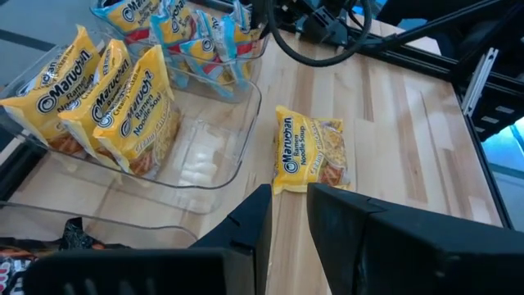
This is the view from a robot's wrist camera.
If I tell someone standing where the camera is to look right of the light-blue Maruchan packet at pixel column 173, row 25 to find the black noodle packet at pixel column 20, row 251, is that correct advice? No
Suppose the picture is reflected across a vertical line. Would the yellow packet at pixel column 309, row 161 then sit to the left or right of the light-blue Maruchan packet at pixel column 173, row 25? Left
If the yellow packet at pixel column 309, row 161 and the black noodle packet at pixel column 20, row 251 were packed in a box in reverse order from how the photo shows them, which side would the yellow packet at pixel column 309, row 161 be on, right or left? Left
